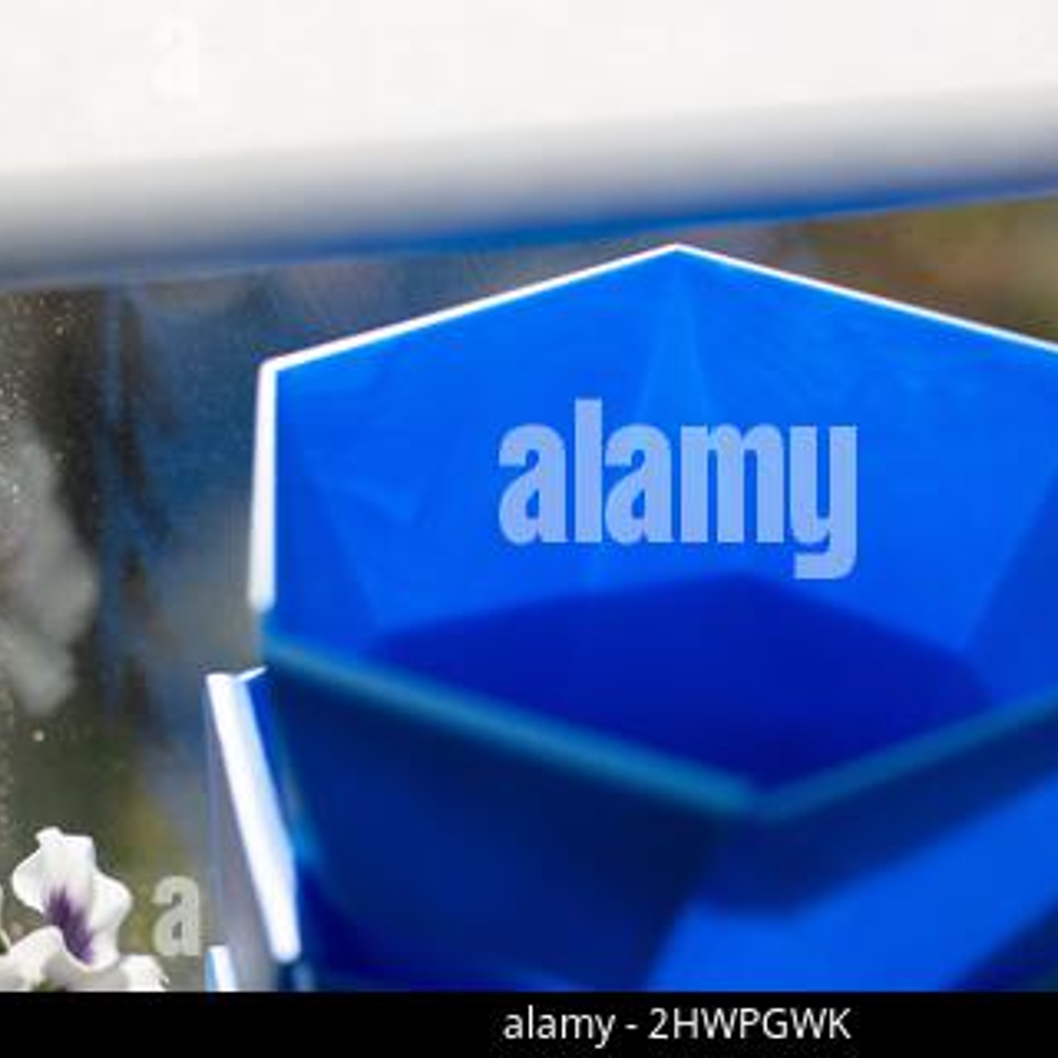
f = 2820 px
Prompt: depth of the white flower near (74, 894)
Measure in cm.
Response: About 38.9 centimeters.

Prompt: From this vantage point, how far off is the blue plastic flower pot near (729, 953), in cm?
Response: About 30.9 centimeters.

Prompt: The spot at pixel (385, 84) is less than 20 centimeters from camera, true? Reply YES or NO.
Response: NO.

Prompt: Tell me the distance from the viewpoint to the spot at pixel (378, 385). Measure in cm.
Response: About 35.3 centimeters.

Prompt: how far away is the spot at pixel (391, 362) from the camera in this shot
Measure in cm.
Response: About 35.4 centimeters.

